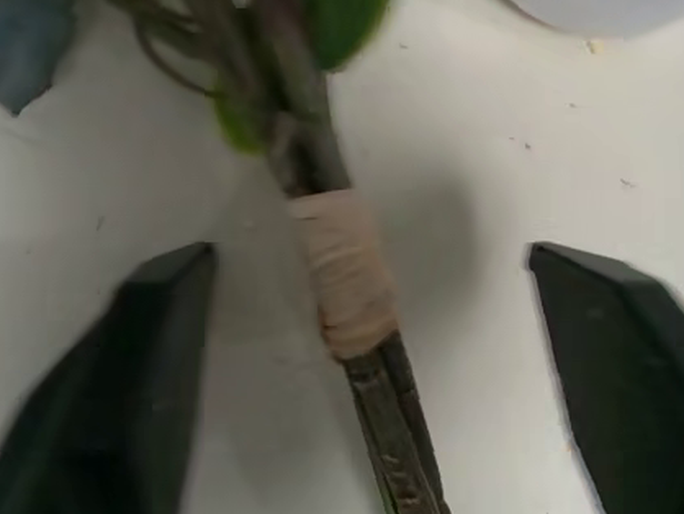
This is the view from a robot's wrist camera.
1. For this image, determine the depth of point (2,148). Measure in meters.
0.101 meters
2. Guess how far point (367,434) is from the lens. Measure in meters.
0.103 meters
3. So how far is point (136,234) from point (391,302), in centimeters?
4.3 centimeters
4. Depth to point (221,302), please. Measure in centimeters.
10.8 centimeters
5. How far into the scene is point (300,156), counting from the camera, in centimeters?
9.4 centimeters
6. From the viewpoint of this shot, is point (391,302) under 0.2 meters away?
yes
